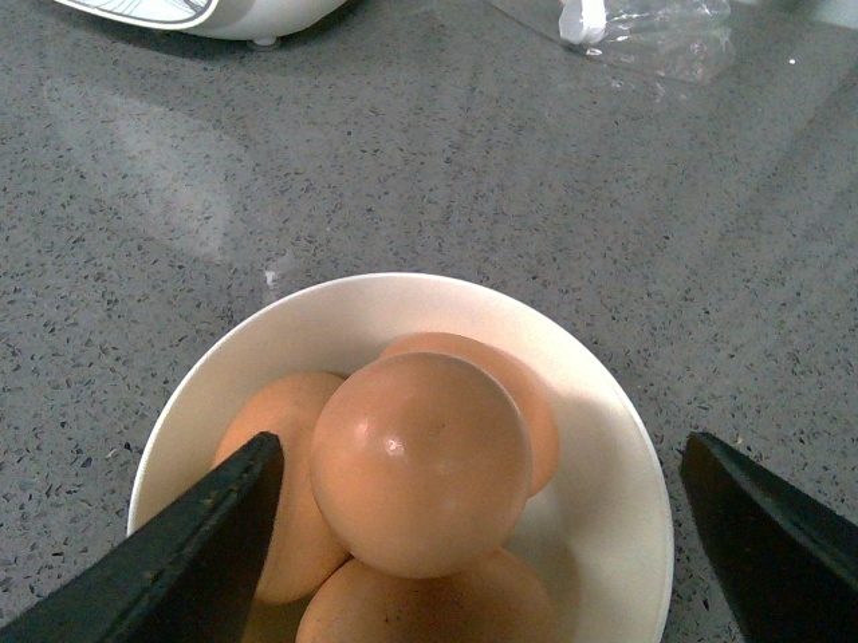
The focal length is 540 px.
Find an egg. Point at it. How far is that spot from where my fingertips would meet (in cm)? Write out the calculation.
Where the fingertips would meet: pixel (472, 448), depth ≈ 10.0 cm
Egg: pixel (421, 449), depth ≈ 8.7 cm
Ahead = object depth − fingertip depth = 8.7 − 10.0 = -1.3 cm
Right of the fingertips ≈ -0.9 cm
Down from the fingertips ≈ -0.3 cm
Distance = √(ahead² + right² + down²) = √((-1.3)² + (-0.9)² + (-0.3)²) = 1.6 cm
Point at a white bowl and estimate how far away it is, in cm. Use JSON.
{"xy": [594, 535], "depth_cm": 13.2}
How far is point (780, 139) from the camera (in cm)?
30.6
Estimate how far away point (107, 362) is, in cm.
17.6
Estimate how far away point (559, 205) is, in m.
0.248
